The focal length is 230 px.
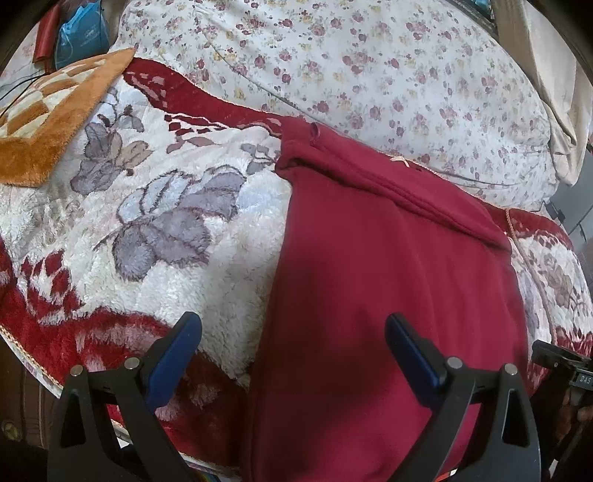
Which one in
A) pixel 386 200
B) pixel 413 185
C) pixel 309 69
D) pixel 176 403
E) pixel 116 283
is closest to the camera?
pixel 176 403

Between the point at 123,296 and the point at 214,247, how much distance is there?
79 mm

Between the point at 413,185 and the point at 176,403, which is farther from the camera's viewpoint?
the point at 413,185

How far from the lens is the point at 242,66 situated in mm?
352

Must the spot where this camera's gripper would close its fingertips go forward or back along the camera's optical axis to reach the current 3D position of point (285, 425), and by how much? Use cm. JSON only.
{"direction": "back", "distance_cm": 2.7}

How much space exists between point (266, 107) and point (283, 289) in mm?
413

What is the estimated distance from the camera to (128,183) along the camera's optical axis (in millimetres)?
193

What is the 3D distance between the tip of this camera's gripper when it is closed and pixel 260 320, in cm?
2.7

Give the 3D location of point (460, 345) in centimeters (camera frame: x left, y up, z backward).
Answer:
(-15.5, -8.9, -15.5)

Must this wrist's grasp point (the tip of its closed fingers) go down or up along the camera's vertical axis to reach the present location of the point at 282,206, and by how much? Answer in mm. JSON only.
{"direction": "up", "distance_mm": 73}

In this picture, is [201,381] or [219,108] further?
[219,108]

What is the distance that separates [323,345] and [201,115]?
40.9 centimetres

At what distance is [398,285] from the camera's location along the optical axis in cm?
17.0

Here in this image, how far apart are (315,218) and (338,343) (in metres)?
0.10

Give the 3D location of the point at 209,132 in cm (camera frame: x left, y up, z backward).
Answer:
(13.2, 18.3, -30.9)

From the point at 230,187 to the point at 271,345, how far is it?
0.14 metres

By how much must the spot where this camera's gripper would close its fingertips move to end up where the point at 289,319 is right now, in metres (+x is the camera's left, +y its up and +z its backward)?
(0.002, -0.009, -0.007)

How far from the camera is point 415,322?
0.15m

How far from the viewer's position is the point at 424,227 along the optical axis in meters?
0.24

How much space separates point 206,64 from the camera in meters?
0.34

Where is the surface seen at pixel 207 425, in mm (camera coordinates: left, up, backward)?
(52, -107, -100)

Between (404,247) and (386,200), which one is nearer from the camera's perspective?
(404,247)

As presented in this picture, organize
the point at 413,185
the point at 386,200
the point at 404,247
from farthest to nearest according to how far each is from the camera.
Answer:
the point at 413,185
the point at 386,200
the point at 404,247

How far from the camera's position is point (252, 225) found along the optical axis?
18.1 centimetres

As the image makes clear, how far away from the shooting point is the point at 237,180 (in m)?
0.21

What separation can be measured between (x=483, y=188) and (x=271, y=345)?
67.8 centimetres

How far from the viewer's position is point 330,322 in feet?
0.47
